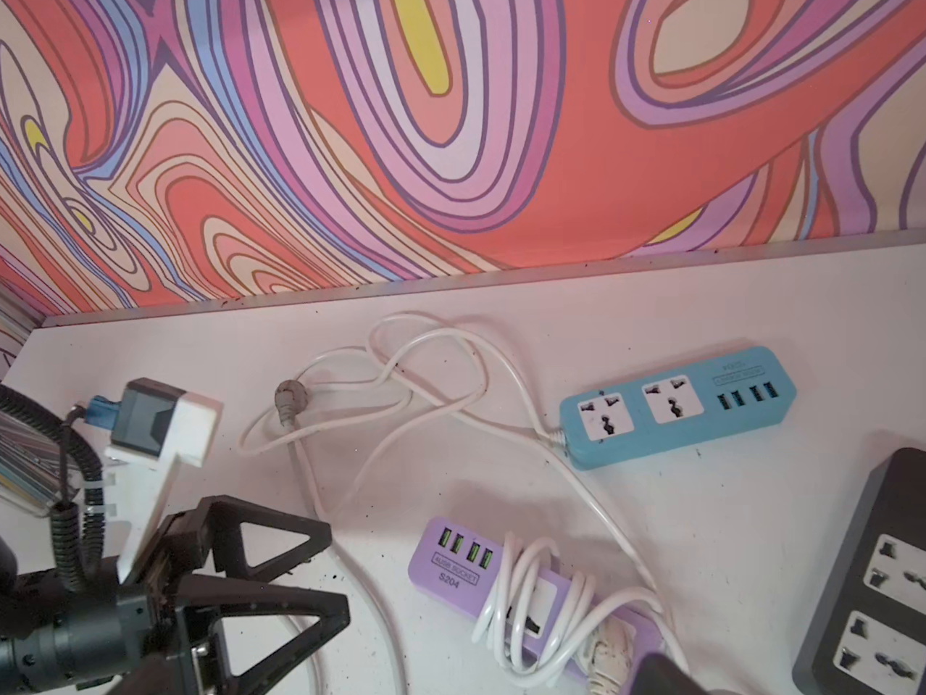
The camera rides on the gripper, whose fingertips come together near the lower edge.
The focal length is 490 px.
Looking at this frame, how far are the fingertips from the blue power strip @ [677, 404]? 35.9 cm in a straight line.
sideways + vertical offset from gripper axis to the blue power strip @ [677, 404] Shift 21.3 cm to the right and 8.0 cm down.
